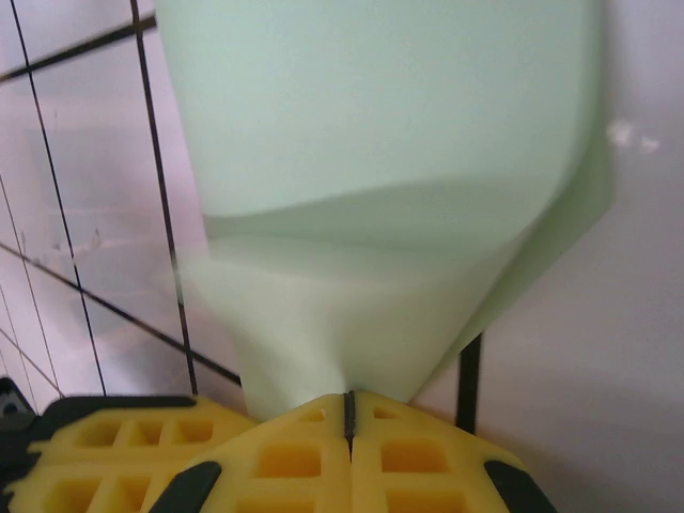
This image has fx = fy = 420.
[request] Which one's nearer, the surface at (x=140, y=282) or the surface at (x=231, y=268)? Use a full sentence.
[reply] Measured from the camera, the closer of the surface at (x=140, y=282) and the surface at (x=231, y=268) is the surface at (x=231, y=268).
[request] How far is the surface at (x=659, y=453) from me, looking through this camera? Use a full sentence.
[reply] The surface at (x=659, y=453) has a depth from the camera of 0.058 m.
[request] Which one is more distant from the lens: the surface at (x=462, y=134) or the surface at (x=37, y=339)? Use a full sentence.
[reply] Comparing the surface at (x=462, y=134) with the surface at (x=37, y=339), the object at greater depth is the surface at (x=37, y=339).
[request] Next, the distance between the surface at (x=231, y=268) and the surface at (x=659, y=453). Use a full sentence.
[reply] The Euclidean distance from the surface at (x=231, y=268) to the surface at (x=659, y=453) measures 0.097 m.
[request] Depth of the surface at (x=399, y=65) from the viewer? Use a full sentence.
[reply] The estimated depth of the surface at (x=399, y=65) from the camera is 0.068 m.
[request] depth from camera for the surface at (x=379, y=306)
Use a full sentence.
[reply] The depth of the surface at (x=379, y=306) is 0.084 m.
